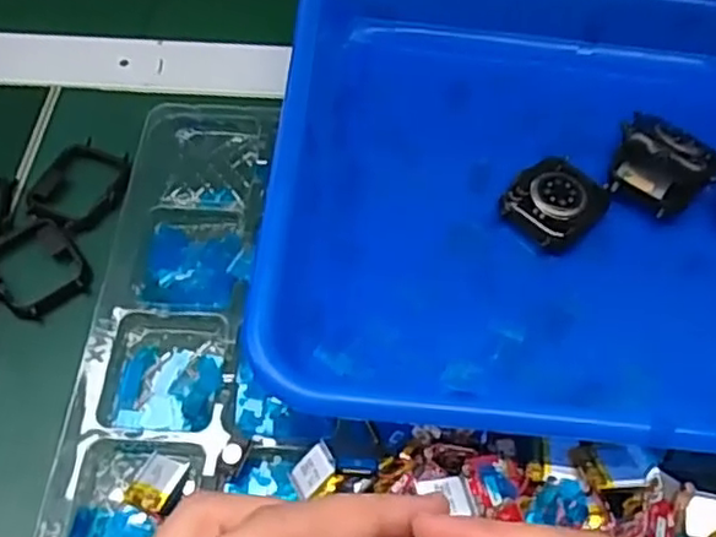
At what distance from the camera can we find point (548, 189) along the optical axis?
1.048 feet

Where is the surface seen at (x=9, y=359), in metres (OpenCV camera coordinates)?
(-0.145, 0.038, 0.315)

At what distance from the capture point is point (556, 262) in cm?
31.4

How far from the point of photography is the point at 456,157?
34.3 cm

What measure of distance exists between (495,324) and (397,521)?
12.4 centimetres

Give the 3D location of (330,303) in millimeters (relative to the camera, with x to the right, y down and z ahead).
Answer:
(-10, 13, 287)

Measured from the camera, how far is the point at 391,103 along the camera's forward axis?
1.180 feet

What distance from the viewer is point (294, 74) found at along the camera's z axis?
1.078 ft

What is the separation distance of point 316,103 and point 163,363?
13.5 cm

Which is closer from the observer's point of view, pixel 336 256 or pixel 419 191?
pixel 336 256

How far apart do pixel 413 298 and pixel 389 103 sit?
0.109m

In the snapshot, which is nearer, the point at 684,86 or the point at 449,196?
the point at 449,196

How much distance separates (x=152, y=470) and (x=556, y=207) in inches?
7.52

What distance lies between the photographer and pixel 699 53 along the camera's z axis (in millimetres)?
387

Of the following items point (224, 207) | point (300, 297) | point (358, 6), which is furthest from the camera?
point (358, 6)

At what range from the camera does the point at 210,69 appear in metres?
0.433

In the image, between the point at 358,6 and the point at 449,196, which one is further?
the point at 358,6

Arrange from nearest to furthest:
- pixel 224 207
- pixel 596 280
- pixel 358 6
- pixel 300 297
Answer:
pixel 300 297, pixel 596 280, pixel 224 207, pixel 358 6

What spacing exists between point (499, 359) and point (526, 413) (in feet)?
0.076

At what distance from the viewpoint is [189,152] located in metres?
0.369

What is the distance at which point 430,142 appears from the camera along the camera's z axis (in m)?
0.346

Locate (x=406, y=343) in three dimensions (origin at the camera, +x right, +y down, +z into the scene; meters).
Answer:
(0.018, 0.029, 0.287)

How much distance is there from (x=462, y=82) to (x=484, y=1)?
0.052m
